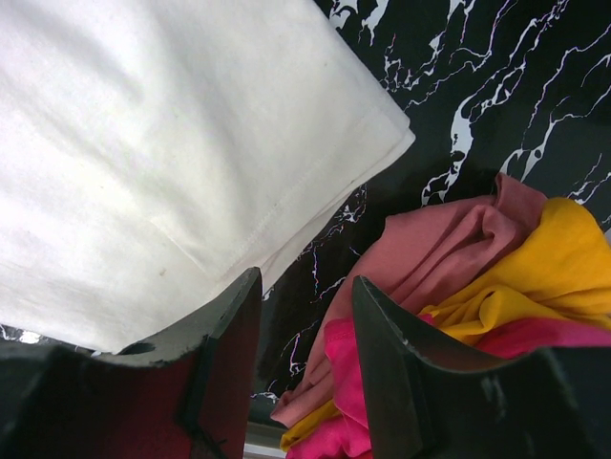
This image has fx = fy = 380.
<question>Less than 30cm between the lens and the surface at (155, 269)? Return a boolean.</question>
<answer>True</answer>
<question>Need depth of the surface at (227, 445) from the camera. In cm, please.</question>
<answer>9.1cm.</answer>
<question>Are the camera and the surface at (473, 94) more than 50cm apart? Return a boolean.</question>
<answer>False</answer>
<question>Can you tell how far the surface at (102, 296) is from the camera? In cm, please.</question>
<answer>20.2cm.</answer>
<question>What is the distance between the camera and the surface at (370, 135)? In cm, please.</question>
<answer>18.5cm.</answer>
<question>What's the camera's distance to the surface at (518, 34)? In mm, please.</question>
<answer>202mm.</answer>
